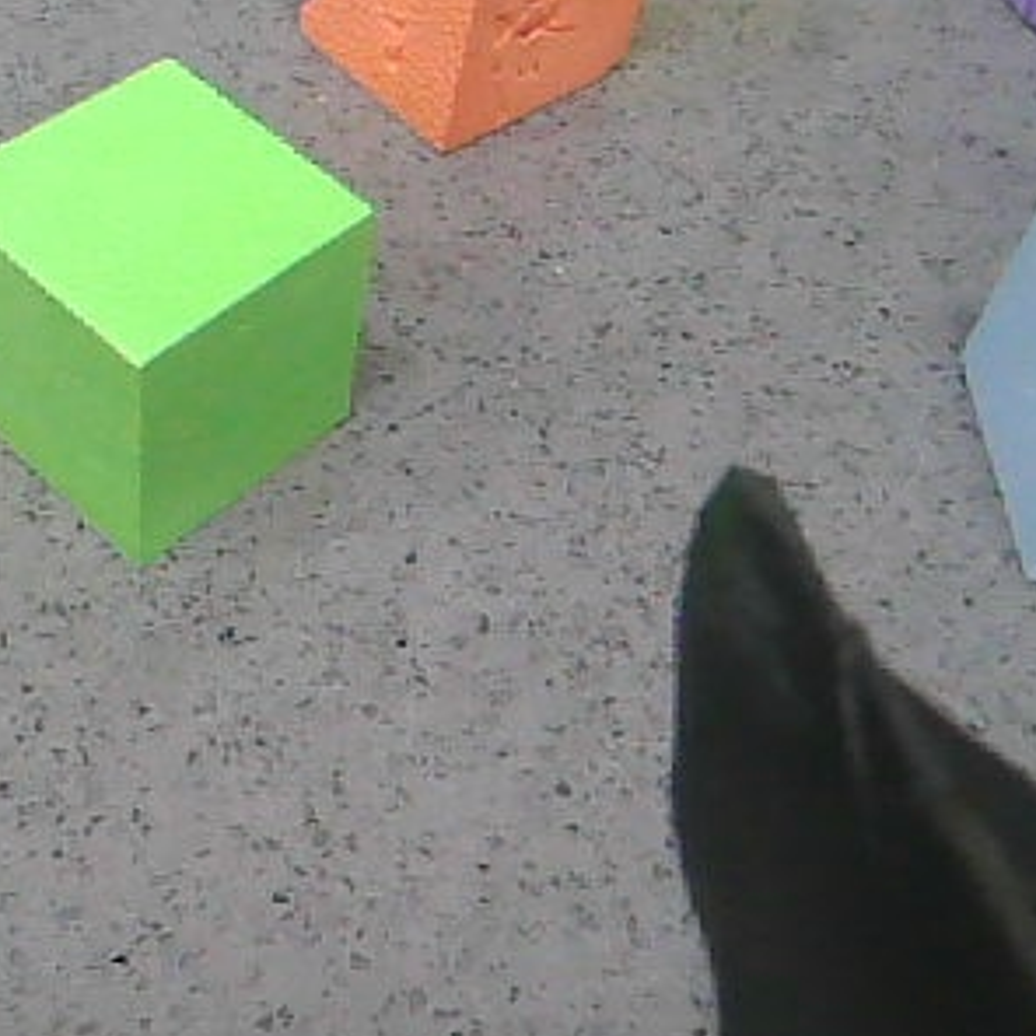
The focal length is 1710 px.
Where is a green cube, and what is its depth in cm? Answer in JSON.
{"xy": [152, 302], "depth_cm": 30.4}
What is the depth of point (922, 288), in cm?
40.6
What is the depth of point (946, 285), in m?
0.407
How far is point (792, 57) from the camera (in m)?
0.461
